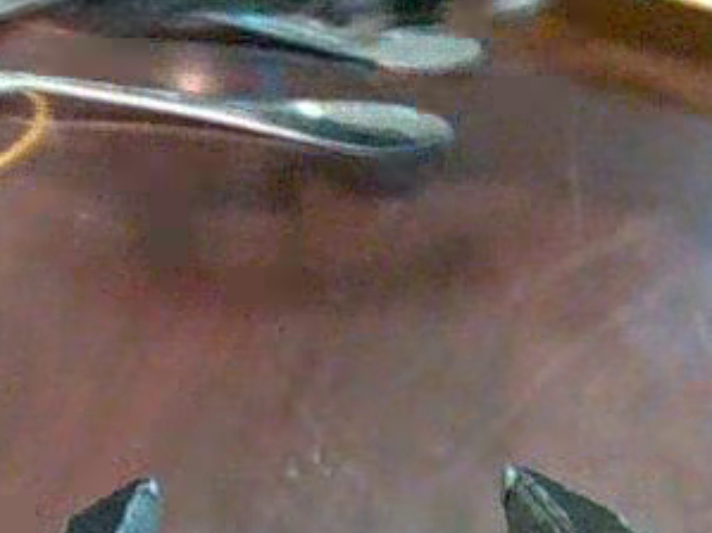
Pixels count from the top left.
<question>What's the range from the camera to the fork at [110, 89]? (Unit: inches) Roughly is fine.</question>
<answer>Depth: 10 in.</answer>
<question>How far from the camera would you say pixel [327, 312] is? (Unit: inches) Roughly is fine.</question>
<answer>Its depth is about 8 in.</answer>
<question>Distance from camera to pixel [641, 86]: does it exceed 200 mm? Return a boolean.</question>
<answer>true</answer>
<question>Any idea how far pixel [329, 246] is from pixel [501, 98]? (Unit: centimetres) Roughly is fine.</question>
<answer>About 7 cm, straight-line.</answer>
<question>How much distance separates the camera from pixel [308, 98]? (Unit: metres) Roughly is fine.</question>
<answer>Its depth is about 0.26 m.</answer>
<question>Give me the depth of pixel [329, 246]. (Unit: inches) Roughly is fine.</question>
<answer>I'd estimate 9 in.</answer>
